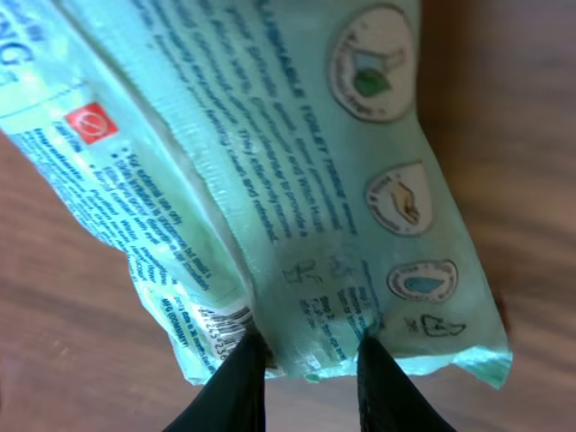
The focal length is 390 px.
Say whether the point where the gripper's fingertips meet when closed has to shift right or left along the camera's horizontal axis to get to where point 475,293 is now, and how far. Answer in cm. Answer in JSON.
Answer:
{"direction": "right", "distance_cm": 3.3}

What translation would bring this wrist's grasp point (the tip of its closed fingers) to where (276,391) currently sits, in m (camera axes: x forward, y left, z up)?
(0.025, 0.012, -0.019)

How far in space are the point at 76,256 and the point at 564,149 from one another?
12.5 centimetres

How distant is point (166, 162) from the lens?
0.256 ft

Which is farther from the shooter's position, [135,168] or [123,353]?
[123,353]

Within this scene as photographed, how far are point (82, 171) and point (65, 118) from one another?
1.1cm

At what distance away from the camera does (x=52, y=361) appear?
0.143 meters

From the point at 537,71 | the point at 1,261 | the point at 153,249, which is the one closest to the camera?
the point at 537,71

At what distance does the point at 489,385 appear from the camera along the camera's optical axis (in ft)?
0.319

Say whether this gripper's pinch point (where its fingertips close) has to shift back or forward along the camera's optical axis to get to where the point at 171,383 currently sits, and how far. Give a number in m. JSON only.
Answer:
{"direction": "forward", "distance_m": 0.036}

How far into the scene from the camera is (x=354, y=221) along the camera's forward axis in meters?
0.078

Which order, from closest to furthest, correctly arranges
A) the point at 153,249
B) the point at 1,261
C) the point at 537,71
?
the point at 537,71 → the point at 153,249 → the point at 1,261

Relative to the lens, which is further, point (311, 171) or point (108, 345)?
point (108, 345)

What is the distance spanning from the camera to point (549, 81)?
0.065 metres

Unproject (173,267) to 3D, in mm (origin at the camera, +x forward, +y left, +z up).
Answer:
(90, 25, -11)

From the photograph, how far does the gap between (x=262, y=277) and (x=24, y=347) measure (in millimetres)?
107

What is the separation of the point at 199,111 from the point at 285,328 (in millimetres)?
51

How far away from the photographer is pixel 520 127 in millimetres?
70

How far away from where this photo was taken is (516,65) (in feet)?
0.215

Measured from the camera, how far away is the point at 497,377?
0.311ft

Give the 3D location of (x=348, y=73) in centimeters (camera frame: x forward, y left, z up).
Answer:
(6.6, -1.0, 2.4)

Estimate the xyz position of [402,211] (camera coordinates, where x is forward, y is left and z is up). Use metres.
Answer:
(0.076, -0.023, 0.001)

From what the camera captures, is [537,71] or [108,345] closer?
[537,71]

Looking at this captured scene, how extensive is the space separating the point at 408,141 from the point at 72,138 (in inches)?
2.54

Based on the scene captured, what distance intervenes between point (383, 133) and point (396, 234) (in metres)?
0.021

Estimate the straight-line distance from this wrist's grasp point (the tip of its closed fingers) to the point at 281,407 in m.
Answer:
0.039

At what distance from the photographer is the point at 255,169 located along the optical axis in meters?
0.076
